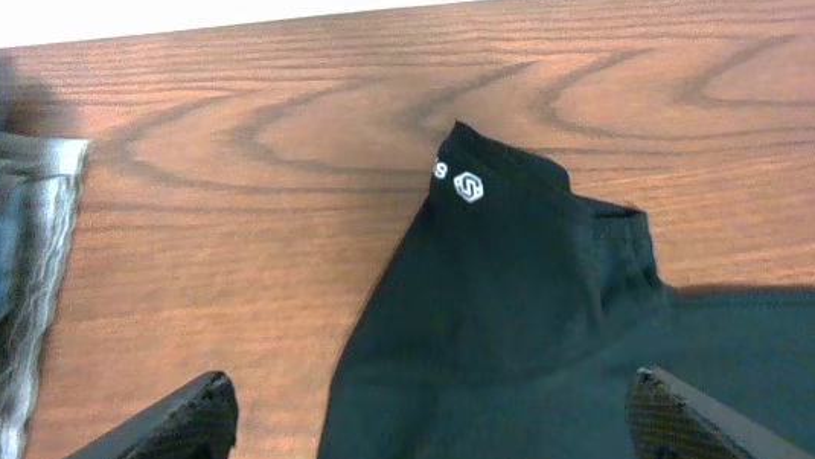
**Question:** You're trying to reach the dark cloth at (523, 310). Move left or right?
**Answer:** right

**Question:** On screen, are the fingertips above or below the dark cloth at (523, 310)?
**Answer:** below

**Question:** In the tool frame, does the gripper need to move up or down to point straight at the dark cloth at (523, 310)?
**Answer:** down

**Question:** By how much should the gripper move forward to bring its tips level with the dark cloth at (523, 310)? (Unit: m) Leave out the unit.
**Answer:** 0.163

